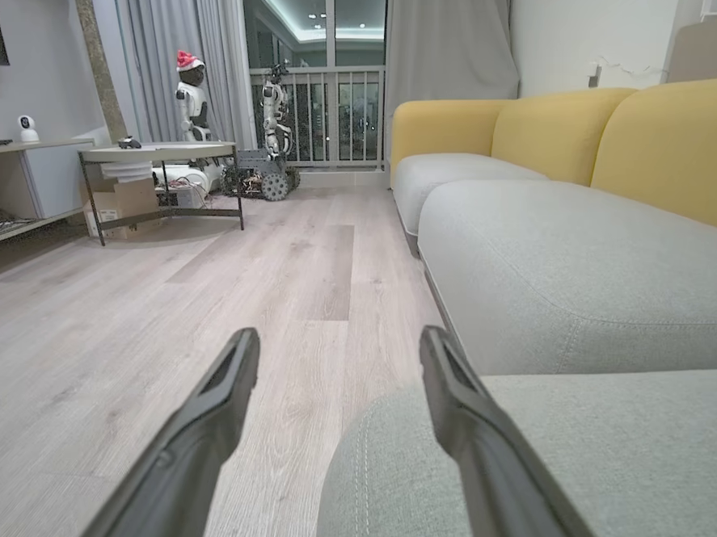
Any idea how far point x=390, y=312 is from point x=97, y=405? Give it in metres.
~0.829 m
How much distance lies between point x=603, y=328 and point x=640, y=266, point to point? Give it in metres.
~0.195 m
Figure out the depth difference between point x=146, y=33 and the closer point x=463, y=274
Give it in metres.
~2.105 m
Estimate the camera's range to point x=390, y=312. Give it in metres.
~1.306 m
How far is point x=595, y=81 from point x=463, y=274? Give it in metres.
~1.815 m
whats closer to the camera point x=603, y=328 or point x=640, y=266
point x=603, y=328
Point x=595, y=81 — depth? Give it in metres.
~2.131 m
